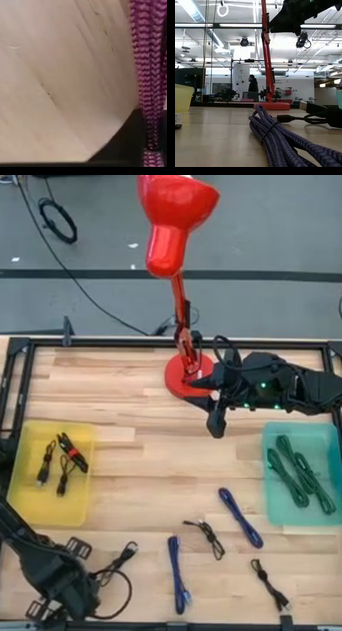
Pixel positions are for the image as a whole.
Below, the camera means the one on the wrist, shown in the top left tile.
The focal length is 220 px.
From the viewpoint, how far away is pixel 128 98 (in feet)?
0.336

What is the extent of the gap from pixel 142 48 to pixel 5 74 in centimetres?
5.8

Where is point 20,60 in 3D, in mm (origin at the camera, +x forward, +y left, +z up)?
(96, 24, 9)

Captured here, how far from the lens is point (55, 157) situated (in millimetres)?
116

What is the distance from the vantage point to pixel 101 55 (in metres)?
0.095

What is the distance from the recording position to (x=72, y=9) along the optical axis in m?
0.087

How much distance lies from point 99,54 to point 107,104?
0.025 meters

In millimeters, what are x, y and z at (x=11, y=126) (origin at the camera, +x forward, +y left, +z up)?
(108, 32, -19)

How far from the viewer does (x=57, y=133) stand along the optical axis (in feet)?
0.361

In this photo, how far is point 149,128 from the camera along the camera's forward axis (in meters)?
0.097

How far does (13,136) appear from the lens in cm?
11.0

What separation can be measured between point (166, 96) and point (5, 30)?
0.073m

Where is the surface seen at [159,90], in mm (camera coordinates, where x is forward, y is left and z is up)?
(92, -34, -3)

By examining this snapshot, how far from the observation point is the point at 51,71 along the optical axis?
0.320 feet

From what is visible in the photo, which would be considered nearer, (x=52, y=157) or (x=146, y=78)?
(x=146, y=78)

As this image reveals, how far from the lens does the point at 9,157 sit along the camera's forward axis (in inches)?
4.52

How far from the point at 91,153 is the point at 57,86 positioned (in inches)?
1.63

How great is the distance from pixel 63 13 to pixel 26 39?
18 millimetres
